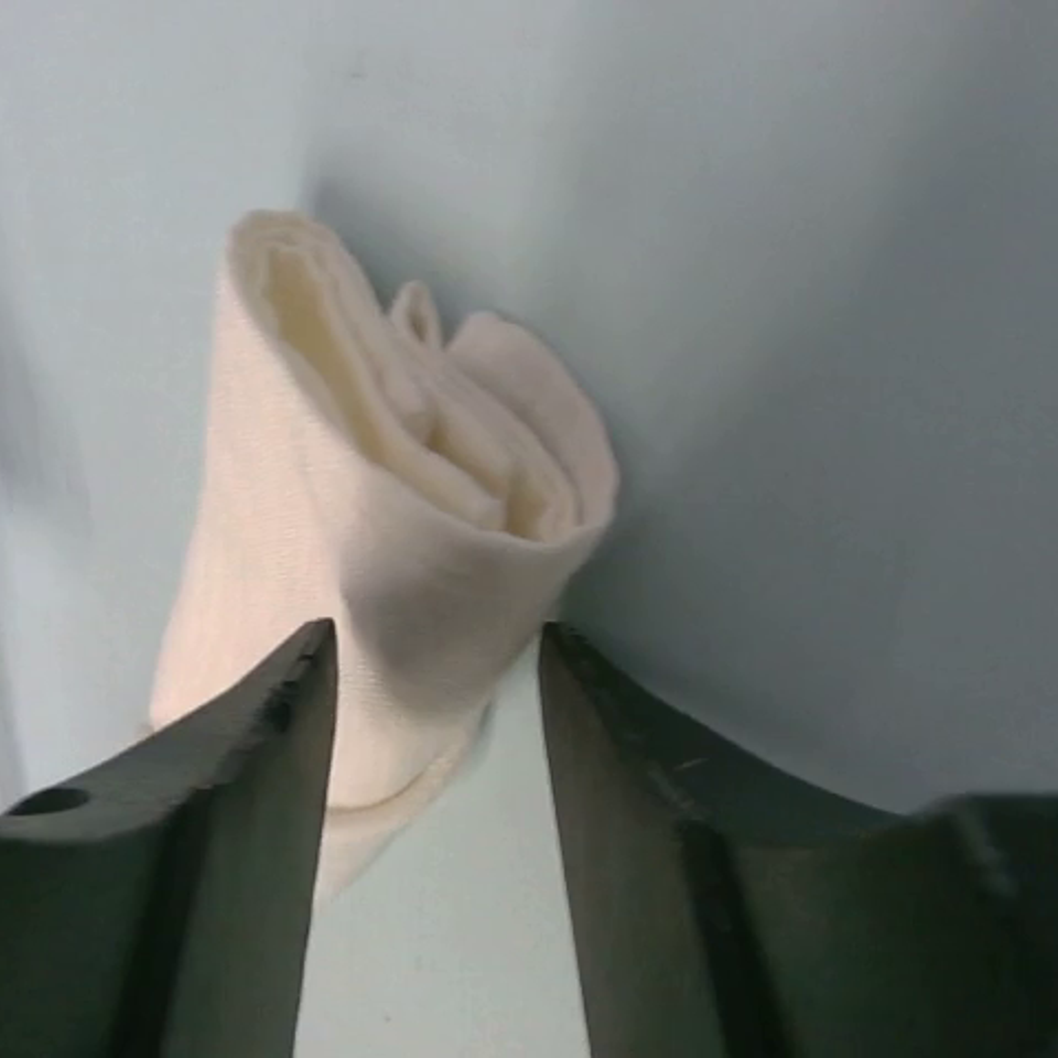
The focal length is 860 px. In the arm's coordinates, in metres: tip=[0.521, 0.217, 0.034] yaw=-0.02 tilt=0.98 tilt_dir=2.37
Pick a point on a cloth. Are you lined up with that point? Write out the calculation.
Cloth: pixel (408, 486)
Spot straight below the gripper: (439, 618)
Error right in the picture ≈ 0.007 m (as if seen from straight overhead; perspective puts the point's pixel left of the landing spot)
Error up in the picture ≈ 0.028 m
Picture right, in the arm's axes = (cos(yaw), sin(yaw)) = (cos(-0.02), sin(-0.02)) = (1.000, -0.020)
Picture up, in the arm's axes = (-sin(yaw), cos(yaw)) = (0.020, 1.000)
Move = error right · picture right + error up · picture up = 0.007 · (1.000, -0.020) + 0.028 · (0.020, 1.000) = (0.008, 0.028) m
Target = tip + move = (0.521, 0.217) + (0.008, 0.028) = (0.529, 0.245) m
Distance to move = √(0.008² + 0.028²) = 0.029 m
Lined up (within 0.02 m)? 0.029 ≥ 0.02, so no
